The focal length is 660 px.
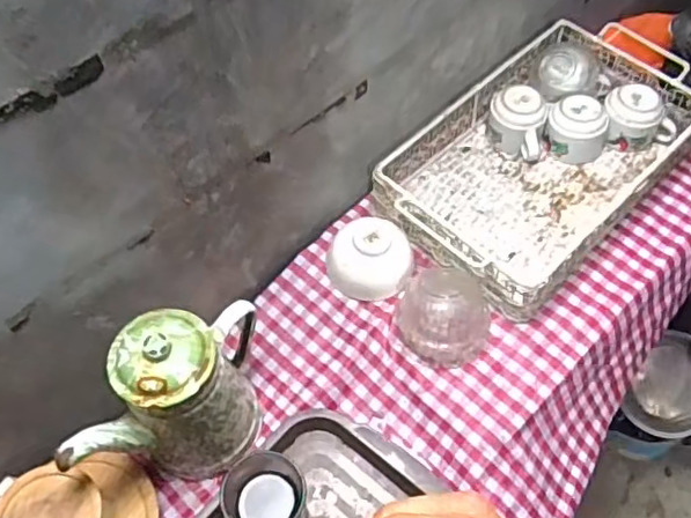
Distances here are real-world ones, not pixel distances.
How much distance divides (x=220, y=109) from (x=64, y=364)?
30.8cm

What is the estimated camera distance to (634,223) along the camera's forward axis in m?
0.875

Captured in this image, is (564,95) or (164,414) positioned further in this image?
(564,95)

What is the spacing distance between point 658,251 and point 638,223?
4.7cm

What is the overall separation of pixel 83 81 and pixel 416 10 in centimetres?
40.0

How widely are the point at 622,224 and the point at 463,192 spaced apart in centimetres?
21.6

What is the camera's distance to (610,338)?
804mm

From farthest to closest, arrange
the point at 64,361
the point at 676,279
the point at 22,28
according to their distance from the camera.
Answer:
the point at 676,279 > the point at 64,361 > the point at 22,28

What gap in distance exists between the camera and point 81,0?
456mm

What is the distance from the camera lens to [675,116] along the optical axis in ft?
3.091

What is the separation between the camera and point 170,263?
71.2cm

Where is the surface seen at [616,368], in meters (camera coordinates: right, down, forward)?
(0.348, 0.141, 0.838)

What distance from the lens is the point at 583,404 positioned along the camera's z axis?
80.5 cm

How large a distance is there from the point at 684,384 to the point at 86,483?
1.158 meters

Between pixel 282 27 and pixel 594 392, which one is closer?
pixel 282 27

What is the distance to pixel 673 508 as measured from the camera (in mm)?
1426

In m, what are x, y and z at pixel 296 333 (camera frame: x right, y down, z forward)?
(-0.060, 0.093, 0.832)

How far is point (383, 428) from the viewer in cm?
77.8

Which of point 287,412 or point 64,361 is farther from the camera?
point 287,412

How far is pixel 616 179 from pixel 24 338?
2.483 ft

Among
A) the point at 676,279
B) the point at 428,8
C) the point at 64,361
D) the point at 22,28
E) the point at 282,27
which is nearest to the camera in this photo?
the point at 22,28

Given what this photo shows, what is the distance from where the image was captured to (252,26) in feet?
1.912

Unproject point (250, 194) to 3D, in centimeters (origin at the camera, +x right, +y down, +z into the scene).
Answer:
(-10.4, -7.1, 73.8)
